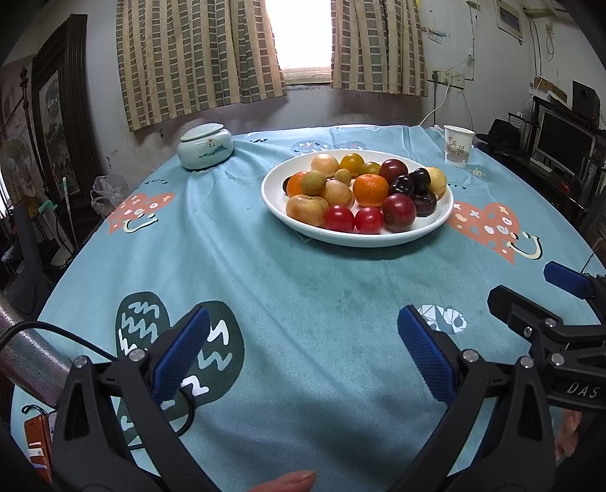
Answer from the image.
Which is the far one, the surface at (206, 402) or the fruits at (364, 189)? The fruits at (364, 189)
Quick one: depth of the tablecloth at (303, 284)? Approximately 209 mm
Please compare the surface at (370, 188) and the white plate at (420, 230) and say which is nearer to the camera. The white plate at (420, 230)
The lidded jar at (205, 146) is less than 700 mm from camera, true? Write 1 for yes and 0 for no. 1
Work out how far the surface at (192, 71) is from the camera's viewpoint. Approximately 796 mm
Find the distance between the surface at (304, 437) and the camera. Approximately 106 mm
